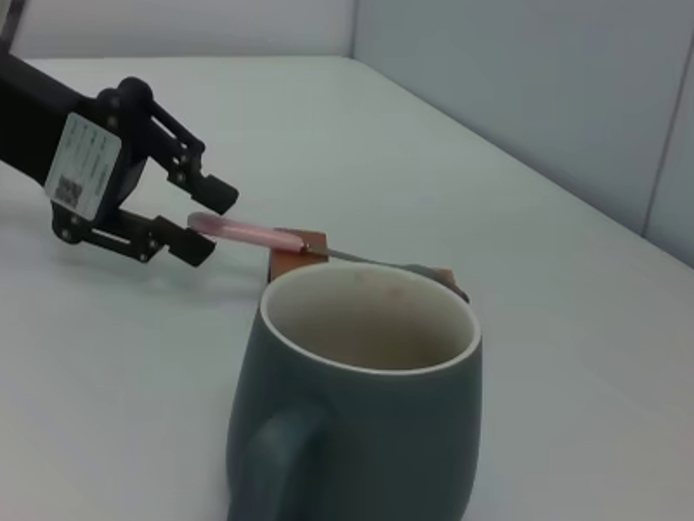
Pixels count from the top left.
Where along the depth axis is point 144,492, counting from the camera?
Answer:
40.5 centimetres
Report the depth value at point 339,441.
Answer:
34.2 centimetres
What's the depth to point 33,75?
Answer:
52.8 centimetres
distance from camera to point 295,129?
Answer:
80.7 centimetres
